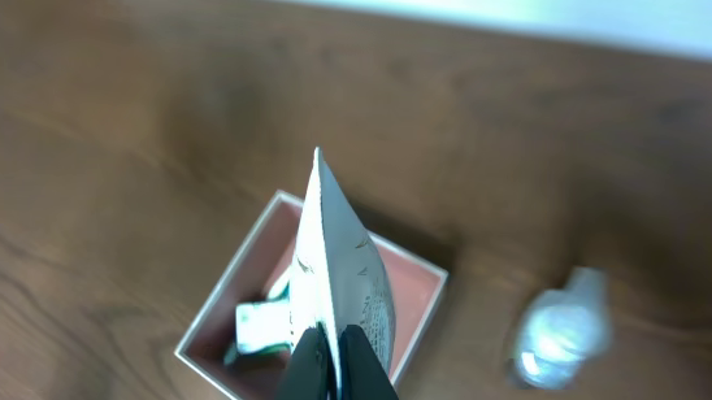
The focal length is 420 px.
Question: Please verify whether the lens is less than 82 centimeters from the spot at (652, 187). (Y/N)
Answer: Y

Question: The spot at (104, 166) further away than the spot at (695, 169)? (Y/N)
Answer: Y

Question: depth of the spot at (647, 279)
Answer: 43.4 centimeters

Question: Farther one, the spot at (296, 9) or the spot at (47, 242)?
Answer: the spot at (296, 9)

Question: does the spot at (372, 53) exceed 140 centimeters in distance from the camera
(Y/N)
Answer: N

